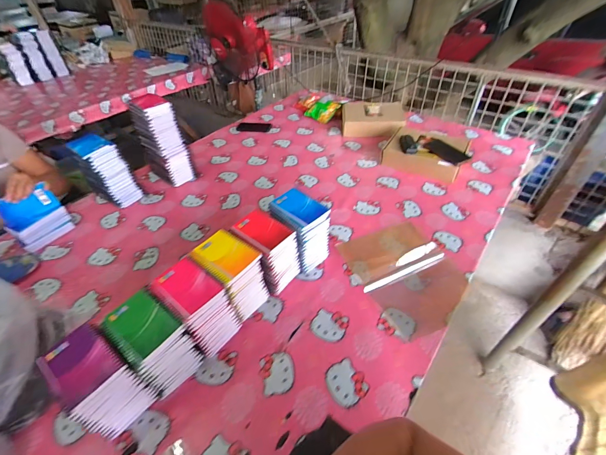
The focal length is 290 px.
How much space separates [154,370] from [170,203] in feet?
2.184

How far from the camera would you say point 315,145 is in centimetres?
128.9

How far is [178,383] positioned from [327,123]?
4.151 feet

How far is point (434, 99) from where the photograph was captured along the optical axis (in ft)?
4.807

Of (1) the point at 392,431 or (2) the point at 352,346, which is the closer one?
(1) the point at 392,431

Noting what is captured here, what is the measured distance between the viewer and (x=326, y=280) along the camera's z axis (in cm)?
77.8

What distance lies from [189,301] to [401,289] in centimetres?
50.9

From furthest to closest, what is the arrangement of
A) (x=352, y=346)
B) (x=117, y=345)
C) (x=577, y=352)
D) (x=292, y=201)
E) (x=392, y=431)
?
(x=577, y=352) > (x=292, y=201) > (x=352, y=346) > (x=117, y=345) > (x=392, y=431)

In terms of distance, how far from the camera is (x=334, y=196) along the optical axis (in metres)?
1.045

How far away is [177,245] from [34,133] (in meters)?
1.471

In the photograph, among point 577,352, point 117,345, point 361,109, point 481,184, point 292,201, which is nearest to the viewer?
point 117,345

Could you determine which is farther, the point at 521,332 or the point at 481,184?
the point at 521,332

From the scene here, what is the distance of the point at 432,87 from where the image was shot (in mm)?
1455

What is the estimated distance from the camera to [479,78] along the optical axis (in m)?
1.303

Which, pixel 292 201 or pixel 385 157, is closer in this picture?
pixel 292 201

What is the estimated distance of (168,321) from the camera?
21.17 inches

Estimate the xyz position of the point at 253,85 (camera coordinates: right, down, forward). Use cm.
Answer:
(-36.0, -102.5, 213.1)

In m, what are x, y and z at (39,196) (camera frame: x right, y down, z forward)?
(-0.803, -0.096, 0.898)

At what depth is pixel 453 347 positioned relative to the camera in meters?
1.504

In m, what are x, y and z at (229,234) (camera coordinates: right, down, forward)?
(-0.171, 0.017, 0.683)

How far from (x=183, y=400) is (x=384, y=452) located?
0.435 m

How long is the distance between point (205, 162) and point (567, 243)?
1.792 m

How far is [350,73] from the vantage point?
1.693 metres
